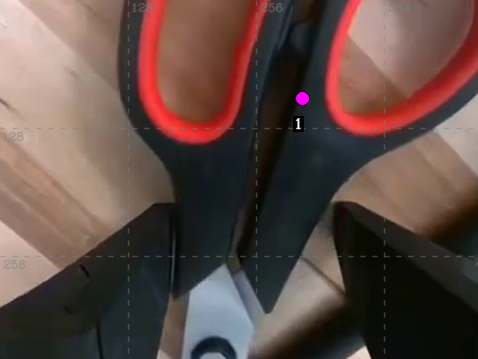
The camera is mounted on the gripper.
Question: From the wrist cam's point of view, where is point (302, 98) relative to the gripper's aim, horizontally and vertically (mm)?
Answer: right: 5 millimetres and up: 33 millimetres

